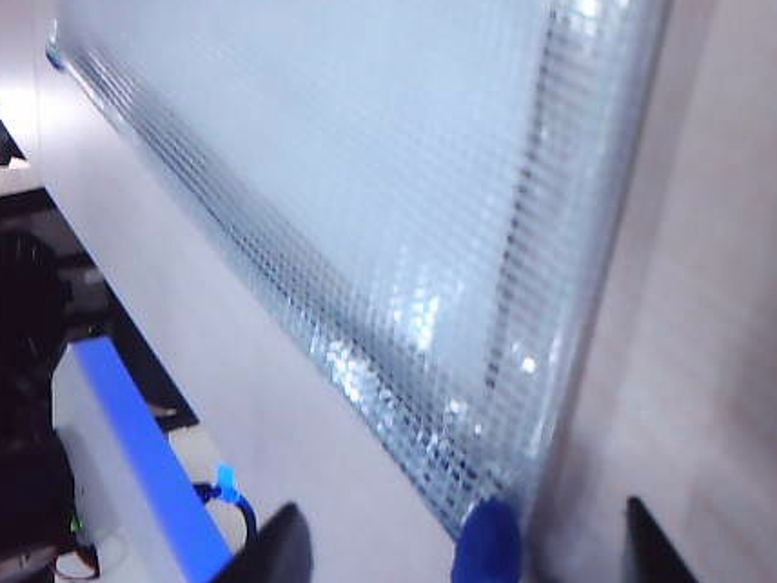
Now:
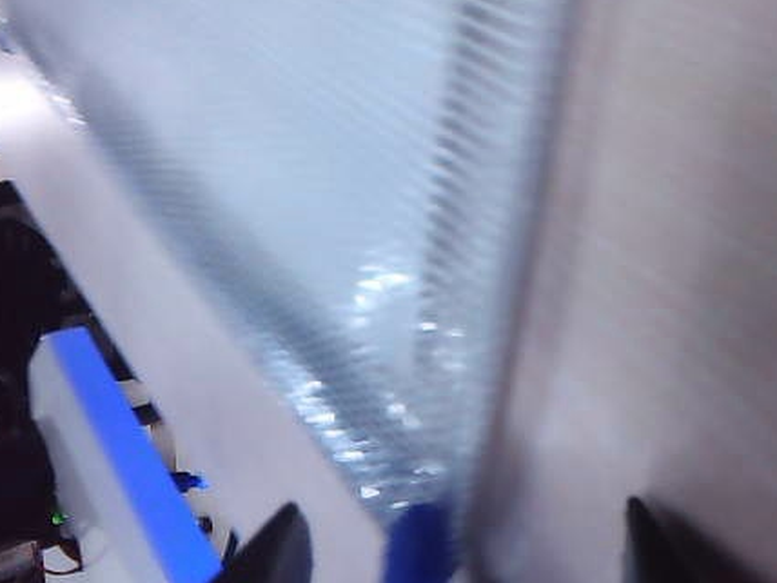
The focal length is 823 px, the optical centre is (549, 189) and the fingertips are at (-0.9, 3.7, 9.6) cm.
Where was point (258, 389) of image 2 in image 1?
[320, 397]
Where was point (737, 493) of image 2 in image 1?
out of view
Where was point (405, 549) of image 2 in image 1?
[477, 546]
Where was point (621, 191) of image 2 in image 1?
[690, 222]
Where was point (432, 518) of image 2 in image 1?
[505, 516]
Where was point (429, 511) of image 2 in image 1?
[501, 509]
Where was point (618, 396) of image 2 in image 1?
[682, 405]
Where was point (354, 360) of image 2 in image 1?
[421, 369]
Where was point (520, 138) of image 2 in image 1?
[598, 171]
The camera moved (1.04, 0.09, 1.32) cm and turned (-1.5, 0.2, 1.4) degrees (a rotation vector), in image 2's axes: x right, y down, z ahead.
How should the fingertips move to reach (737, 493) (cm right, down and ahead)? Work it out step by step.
Same point in image 1: out of view, so can't triangulate
Depth by eye ≈ 9.3 cm
Right of the camera = (x − centre x) × depth / focal length = (737 − 549) × 9.3 / 823 = 2.1 cm
Down from the camera = (y − centre y) × depth / focal length = (493 − 189) × 9.3 / 823 = 3.4 cm
Offset = (right, down, depth) − fingertips = (2.1, 3.4, 9.3) − (-0.9, 3.7, 9.6) = (3.0, -0.3, -0.3) cm
Would closing now pinch that exact spot? maybe
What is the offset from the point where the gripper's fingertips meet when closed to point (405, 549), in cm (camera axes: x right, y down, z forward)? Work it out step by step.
Same point in image 1: (477, 546)
Lens distortion: small
With the camera's turn undone = (477, 546) rotated by (1.5, -0.2, -1.4) degrees = (483, 522)
Shift in x = 483 − 405 = 78 px
Pixels from centre = 483 − 549 = -66 px
Depth = (focal length × move right − pixels from centre × move ahead) / shift = (823 × 1.04 − (-66) × 1.32) / 78 = (855.92 − (-87.12)) / 78 = 943.04 / 78 = 12.1 cm
Right of the camera = (x − centre x) × depth / focal length = (405 − 549) × 12.1 / 823 = -2.1 cm
Down from the camera = (y − centre y) × depth / focal length = (549 − 189) × 12.1 / 823 = 5.3 cm
Offset = (right, down, depth) − fingertips = (-2.1, 5.3, 12.1) − (-0.9, 3.7, 9.6) = (-1.2, 1.6, 2.5) cm
Would closing now pinch that exact spot? no
